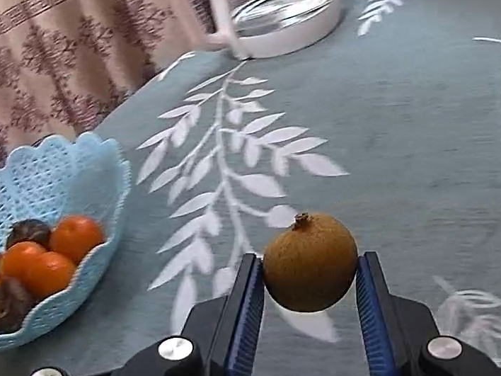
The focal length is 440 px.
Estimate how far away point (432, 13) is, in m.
0.46
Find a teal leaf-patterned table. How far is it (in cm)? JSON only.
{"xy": [490, 141], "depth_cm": 27.2}
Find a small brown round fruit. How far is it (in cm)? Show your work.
Pixel: (310, 261)
Endpoints: (275, 300), (346, 229)
Apparent size = sqrt((346 - 275)^2 + (300 - 229)^2) = 100 px
Real size: about 2.8 cm
Depth = focal length * real size / apparent size = 440 * 2.8 / 100 = 12.3 cm
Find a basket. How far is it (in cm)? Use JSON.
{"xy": [80, 162], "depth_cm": 33.4}
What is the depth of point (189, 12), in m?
0.45
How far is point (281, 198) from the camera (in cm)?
28.8
